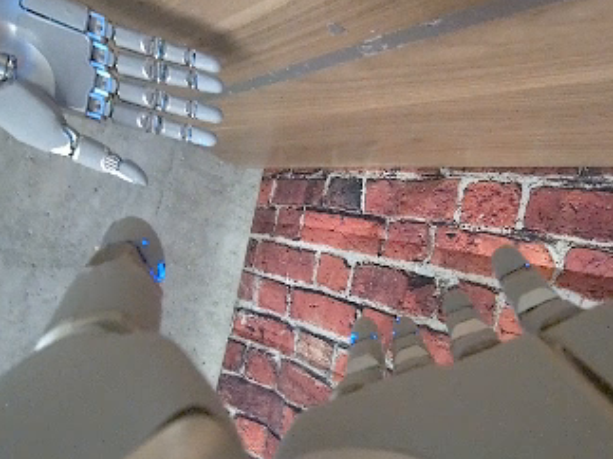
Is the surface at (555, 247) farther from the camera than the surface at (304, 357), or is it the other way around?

The surface at (304, 357).

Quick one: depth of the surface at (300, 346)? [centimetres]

About 79.7 centimeters.

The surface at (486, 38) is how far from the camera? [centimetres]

About 32.4 centimeters.

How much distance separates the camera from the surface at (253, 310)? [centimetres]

About 94.6 centimeters.

